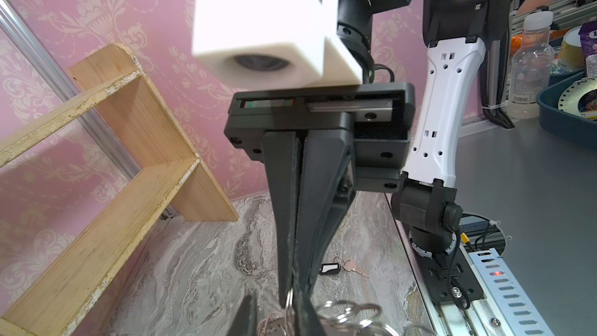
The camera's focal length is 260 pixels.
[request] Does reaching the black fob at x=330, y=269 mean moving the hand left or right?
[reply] Right.
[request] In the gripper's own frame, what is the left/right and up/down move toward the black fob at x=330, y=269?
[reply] Right by 11.1 cm; down by 31.2 cm.
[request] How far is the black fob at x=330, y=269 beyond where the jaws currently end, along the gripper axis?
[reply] Approx. 29.3 cm.
